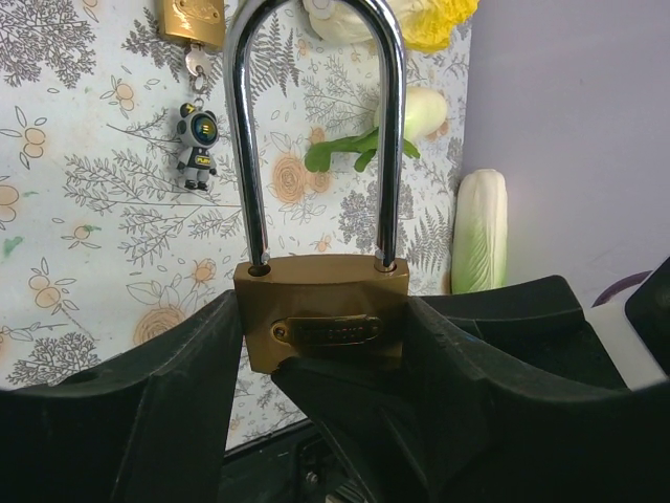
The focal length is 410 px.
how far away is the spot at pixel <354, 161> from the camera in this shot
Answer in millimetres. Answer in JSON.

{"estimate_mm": 444}

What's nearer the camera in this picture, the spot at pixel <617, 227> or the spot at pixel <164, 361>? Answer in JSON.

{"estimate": "spot at pixel <164, 361>"}

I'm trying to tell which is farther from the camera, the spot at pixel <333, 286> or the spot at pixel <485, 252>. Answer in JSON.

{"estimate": "spot at pixel <485, 252>"}

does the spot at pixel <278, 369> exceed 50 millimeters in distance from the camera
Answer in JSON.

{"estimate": true}

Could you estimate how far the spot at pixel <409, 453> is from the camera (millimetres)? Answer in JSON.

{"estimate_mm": 147}

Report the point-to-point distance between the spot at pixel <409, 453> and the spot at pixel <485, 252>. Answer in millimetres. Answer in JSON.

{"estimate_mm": 501}

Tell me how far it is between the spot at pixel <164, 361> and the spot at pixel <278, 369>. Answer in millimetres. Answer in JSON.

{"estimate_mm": 55}

